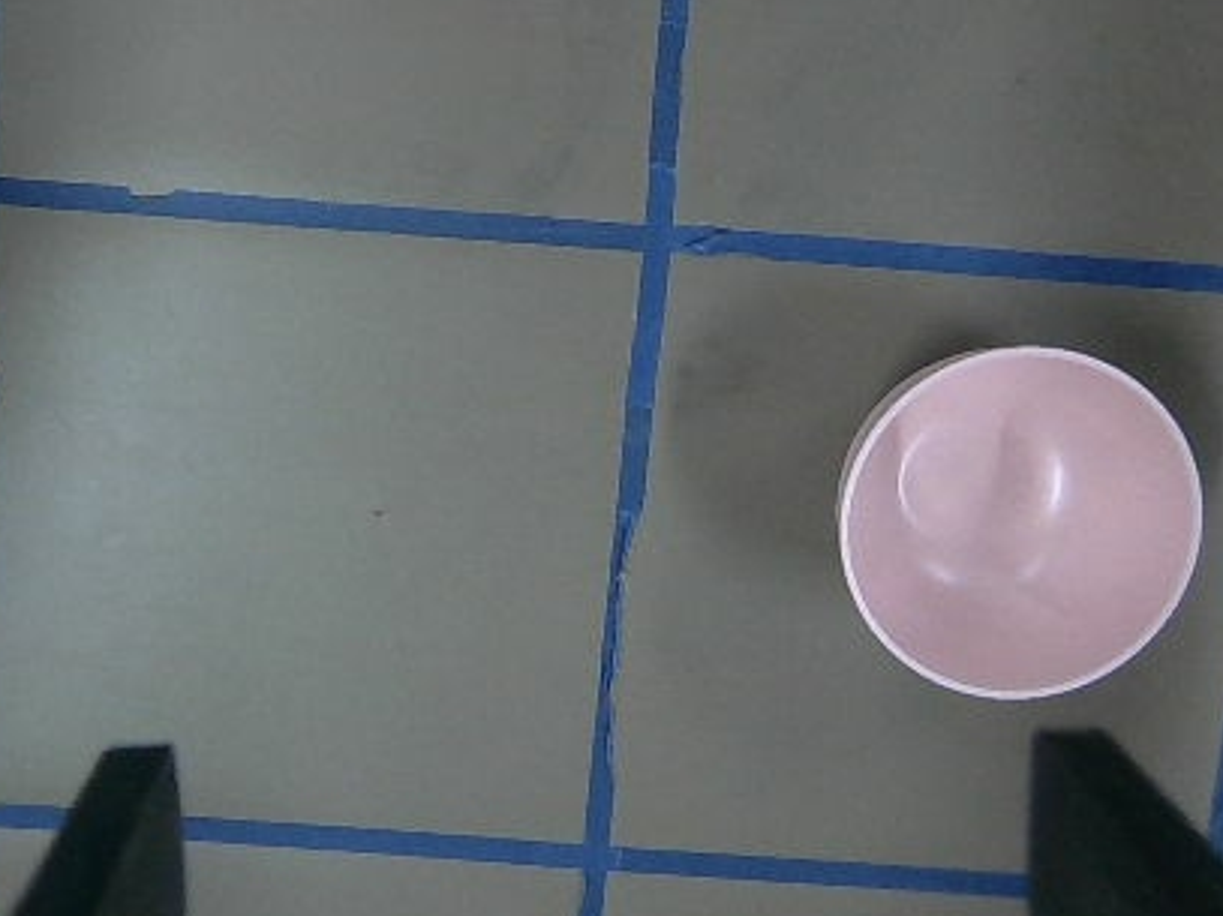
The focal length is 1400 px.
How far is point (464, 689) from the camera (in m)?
0.521
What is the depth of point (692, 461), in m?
0.510
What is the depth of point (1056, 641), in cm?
49.5
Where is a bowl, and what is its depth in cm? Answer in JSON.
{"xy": [1017, 488], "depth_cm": 50.9}
